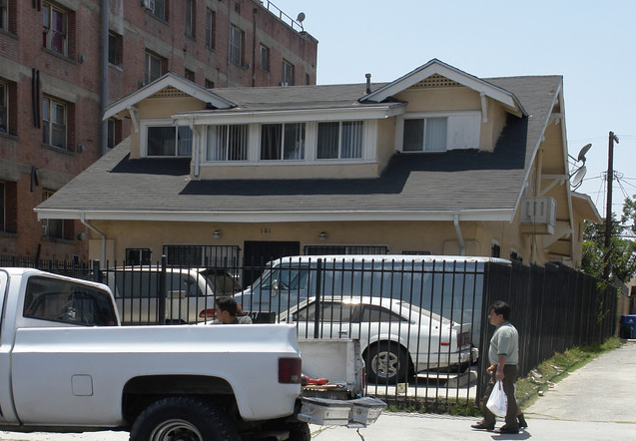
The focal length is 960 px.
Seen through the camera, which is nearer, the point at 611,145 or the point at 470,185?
the point at 470,185

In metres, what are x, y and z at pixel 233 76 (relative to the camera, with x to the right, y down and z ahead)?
(-3.94, -6.70, 44.39)

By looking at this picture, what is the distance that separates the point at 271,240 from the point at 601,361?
26.3 ft

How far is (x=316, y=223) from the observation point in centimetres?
2271

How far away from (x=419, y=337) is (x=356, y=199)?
875 cm

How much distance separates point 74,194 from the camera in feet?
79.7

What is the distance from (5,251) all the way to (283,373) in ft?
75.2

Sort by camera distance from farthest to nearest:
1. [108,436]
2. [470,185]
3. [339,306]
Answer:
1. [470,185]
2. [339,306]
3. [108,436]

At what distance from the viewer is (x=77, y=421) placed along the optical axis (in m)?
8.00

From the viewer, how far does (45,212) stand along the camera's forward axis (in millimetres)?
23679

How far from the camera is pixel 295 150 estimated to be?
79.8 ft

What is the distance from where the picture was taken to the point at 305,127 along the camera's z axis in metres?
24.1

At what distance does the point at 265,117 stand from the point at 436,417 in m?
13.3

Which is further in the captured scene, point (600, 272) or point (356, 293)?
point (600, 272)

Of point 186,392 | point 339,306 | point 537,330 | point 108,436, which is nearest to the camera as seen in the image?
point 186,392

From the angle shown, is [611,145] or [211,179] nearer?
[211,179]

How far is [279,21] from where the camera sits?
49.5 metres

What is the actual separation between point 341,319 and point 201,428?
5810mm

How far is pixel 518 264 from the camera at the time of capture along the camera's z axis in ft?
48.0

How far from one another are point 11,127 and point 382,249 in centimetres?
1358

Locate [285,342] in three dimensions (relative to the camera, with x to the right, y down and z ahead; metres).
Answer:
(-0.26, 0.98, 7.67)

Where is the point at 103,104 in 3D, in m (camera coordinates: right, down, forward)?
(-7.52, -4.08, 33.36)

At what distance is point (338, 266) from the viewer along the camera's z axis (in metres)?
15.9
